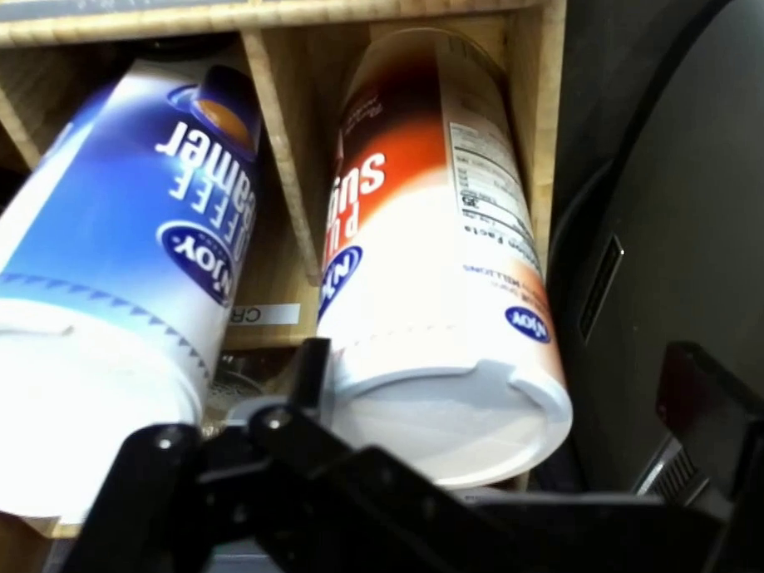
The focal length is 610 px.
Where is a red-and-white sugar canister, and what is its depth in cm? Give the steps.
Pixel: (437, 209)
Endpoints: (321, 283), (532, 239)
Size in the image = sqrt((532 - 321)**2 + (283 - 239)**2) = 216 px
Actual size ~ 6.8 cm
Distance = focal length * actual size / size in the image = 610 * 6.8 / 216 = 19.2 cm
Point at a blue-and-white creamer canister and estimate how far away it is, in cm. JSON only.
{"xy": [114, 209], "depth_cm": 17.5}
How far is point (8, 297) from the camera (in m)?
0.147
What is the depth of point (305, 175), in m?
0.254
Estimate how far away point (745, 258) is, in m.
0.205
